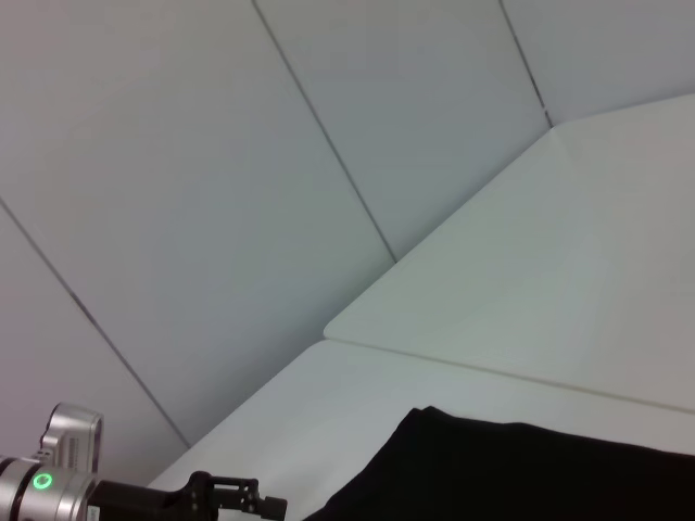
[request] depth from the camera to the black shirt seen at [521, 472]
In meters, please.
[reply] 0.479
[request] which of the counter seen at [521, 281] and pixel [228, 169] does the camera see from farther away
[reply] pixel [228, 169]
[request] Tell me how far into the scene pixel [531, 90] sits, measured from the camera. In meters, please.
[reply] 1.116
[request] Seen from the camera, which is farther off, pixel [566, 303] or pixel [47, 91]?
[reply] pixel [47, 91]
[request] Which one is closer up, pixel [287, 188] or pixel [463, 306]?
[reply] pixel [463, 306]
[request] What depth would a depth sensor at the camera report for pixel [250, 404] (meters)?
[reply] 0.818
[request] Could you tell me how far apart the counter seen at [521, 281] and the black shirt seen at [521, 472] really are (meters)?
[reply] 0.290
